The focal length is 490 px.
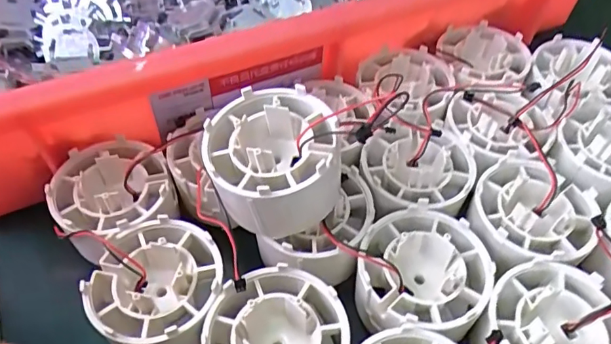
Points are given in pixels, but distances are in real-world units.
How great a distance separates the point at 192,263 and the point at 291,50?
104 mm

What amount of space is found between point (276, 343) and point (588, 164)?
162 mm

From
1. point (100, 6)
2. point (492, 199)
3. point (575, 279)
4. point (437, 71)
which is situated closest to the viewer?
point (575, 279)

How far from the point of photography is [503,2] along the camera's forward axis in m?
0.295

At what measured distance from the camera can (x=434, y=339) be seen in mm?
174

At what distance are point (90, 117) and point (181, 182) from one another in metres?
0.047

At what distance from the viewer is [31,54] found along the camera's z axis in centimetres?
30.4

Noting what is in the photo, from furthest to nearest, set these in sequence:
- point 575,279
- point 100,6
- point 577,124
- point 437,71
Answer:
point 100,6
point 437,71
point 577,124
point 575,279

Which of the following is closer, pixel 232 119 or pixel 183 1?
pixel 232 119

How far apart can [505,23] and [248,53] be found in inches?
7.12

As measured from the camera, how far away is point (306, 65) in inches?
10.04

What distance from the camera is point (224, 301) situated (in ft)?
0.600

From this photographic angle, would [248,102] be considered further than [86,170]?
No

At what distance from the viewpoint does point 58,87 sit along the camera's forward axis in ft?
0.648

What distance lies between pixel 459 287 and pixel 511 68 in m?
0.146

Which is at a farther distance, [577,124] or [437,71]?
[437,71]

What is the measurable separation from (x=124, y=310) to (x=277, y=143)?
85 mm

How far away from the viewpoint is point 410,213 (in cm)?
20.8

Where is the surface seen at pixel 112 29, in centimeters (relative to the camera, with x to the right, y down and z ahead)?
(-11.9, -8.8, 30.4)

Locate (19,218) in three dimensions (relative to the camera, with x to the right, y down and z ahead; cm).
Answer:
(-14.5, 2.3, 24.9)

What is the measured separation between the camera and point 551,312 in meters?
0.191

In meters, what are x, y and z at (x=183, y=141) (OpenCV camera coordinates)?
(-0.057, -0.014, 0.228)

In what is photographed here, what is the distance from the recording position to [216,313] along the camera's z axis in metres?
0.180
